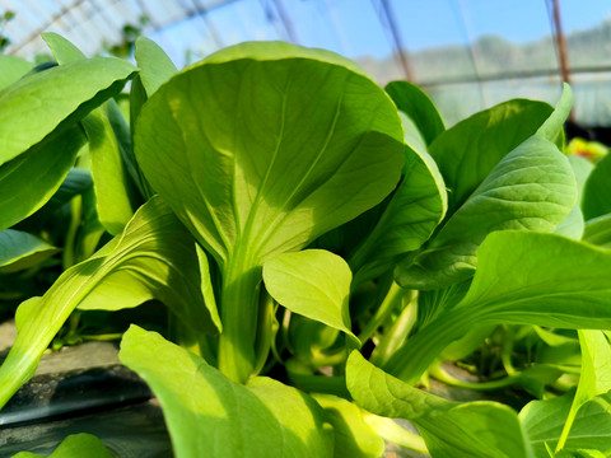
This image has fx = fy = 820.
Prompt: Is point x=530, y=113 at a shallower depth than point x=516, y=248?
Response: No.

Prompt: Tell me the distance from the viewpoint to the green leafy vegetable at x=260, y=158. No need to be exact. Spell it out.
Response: Thirty-nine centimetres.

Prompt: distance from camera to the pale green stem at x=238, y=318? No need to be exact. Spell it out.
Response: Forty-four centimetres.

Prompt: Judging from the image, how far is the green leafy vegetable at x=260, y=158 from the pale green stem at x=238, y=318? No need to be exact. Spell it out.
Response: Ten centimetres.

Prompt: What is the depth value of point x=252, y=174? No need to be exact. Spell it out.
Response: Thirty-nine centimetres.

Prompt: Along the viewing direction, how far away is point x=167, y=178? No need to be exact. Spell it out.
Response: Forty centimetres.

